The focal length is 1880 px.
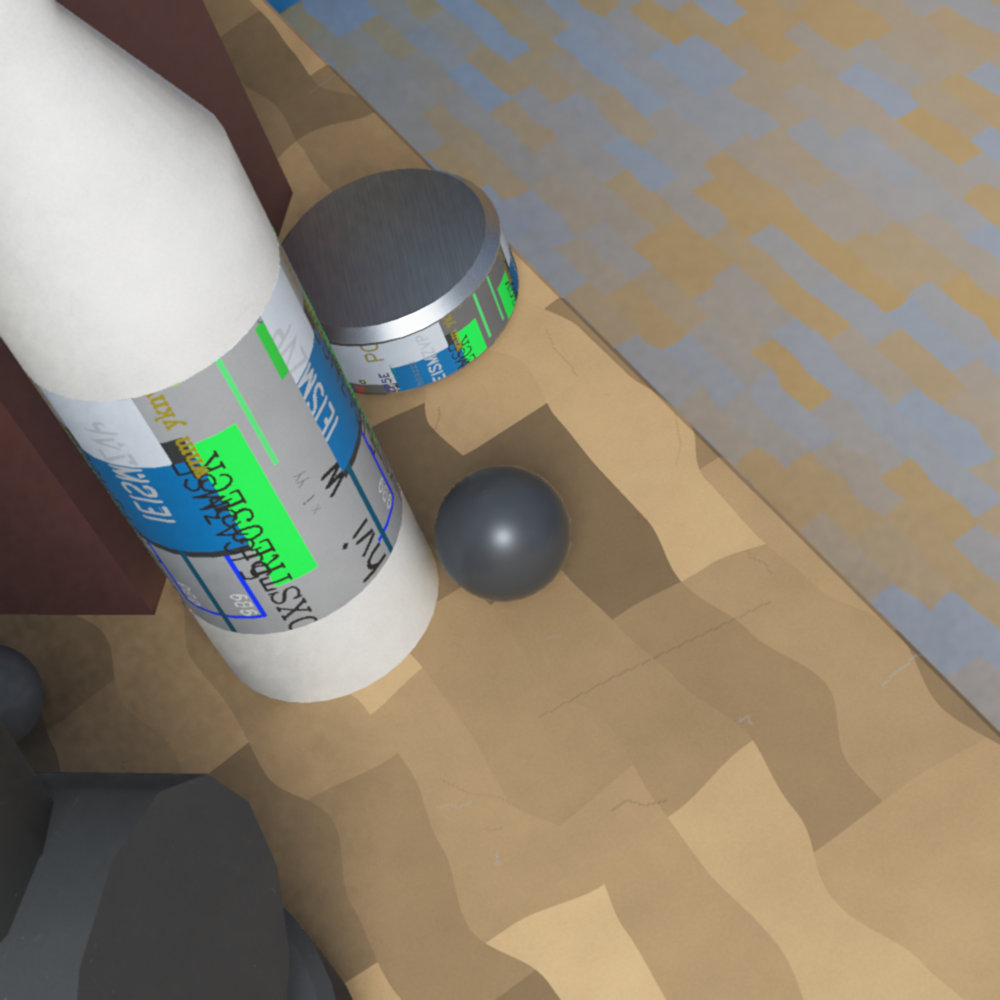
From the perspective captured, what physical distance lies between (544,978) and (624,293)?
1.48 metres

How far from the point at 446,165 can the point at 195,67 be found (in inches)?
59.05

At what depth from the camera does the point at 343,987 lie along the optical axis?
0.52 meters

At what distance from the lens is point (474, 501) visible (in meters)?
0.57

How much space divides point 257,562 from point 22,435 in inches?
3.33

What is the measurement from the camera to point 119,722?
60.7cm

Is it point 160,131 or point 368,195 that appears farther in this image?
point 368,195

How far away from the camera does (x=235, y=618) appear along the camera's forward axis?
557 millimetres

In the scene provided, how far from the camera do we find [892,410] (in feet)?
5.81

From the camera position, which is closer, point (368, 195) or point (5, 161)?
point (5, 161)

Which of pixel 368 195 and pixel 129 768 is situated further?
pixel 368 195

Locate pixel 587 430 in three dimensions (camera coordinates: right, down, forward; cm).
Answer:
(2.9, -2.3, 63.1)

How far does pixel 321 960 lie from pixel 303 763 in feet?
0.29

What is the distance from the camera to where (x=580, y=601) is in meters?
0.59

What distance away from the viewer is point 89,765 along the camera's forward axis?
0.60 meters

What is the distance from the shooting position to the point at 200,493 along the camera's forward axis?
1.666 feet

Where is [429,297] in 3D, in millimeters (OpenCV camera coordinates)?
(-24, -69, 638)
